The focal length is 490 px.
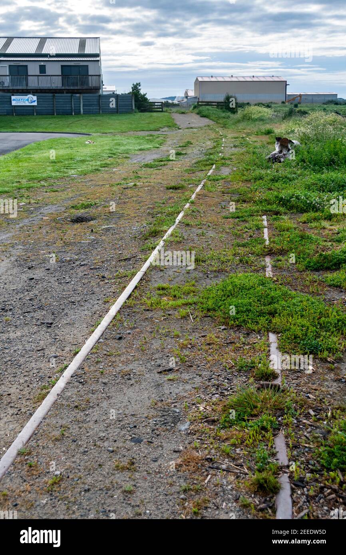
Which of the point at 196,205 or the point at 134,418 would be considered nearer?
the point at 134,418

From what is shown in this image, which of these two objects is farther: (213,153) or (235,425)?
(213,153)

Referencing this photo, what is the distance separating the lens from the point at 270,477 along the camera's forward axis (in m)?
3.30

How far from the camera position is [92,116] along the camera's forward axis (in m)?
44.8

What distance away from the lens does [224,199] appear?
1222 centimetres

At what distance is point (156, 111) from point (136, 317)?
52002 millimetres

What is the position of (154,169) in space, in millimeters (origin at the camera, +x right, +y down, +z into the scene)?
(-677, -3940, 17688)

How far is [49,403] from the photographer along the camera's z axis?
4211 mm

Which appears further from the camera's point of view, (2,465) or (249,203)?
(249,203)

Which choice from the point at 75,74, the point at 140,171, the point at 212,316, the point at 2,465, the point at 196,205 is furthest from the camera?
the point at 75,74

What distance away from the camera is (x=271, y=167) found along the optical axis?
50.6 feet

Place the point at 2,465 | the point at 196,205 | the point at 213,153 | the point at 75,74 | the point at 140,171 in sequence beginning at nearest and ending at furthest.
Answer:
the point at 2,465
the point at 196,205
the point at 140,171
the point at 213,153
the point at 75,74

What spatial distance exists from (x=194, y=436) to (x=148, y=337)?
1736 mm

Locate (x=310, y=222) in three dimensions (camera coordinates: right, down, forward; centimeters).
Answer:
(276, -110, 974)

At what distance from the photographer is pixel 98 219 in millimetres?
10773

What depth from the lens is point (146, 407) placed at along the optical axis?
4.24 meters

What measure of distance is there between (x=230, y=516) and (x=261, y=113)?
40573 millimetres

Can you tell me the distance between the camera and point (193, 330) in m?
5.56

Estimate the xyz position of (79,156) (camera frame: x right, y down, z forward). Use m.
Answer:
(-3.94, -5.11, 20.50)

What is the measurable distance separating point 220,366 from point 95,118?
1653 inches

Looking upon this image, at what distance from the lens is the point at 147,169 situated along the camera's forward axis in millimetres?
17750

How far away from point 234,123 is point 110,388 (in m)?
37.3

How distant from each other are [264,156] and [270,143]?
20.1ft
